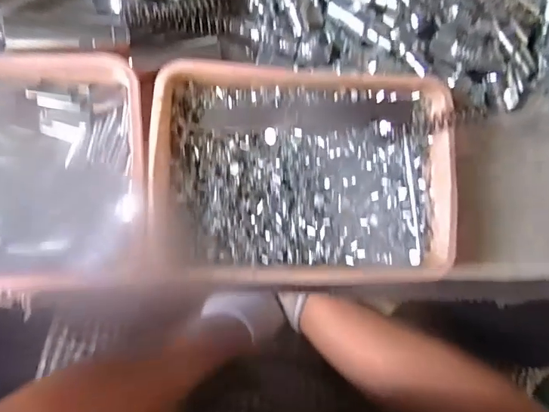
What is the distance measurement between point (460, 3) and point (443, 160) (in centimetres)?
11.2

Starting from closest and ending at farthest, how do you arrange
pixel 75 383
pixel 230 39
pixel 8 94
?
pixel 8 94 < pixel 230 39 < pixel 75 383

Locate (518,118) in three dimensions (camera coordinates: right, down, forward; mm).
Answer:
(198, -71, 343)

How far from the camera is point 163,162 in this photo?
28.1cm

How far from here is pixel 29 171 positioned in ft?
0.953

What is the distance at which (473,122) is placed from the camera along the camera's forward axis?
0.334 meters

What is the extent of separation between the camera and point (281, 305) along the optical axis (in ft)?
1.583

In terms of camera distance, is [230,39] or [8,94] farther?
[230,39]

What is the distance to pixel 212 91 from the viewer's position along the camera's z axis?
0.294 meters

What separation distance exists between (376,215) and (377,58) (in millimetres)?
109

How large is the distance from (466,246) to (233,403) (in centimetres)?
25.0

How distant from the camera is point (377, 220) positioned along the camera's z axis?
0.308m

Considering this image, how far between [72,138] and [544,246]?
365 millimetres

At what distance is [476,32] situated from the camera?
301 mm

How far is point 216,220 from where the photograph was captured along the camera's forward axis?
295mm

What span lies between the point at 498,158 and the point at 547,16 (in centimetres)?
11.4

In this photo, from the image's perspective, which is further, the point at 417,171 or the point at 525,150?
the point at 525,150

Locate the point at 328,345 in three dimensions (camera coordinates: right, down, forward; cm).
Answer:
(5.4, 13.9, 43.8)

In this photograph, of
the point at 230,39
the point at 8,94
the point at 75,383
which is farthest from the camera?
the point at 75,383

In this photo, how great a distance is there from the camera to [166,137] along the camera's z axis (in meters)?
0.285

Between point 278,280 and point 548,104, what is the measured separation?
25.8 cm

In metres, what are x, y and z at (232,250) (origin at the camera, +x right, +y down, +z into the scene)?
(-0.029, 0.030, 0.298)

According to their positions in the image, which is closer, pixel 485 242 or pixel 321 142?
pixel 321 142
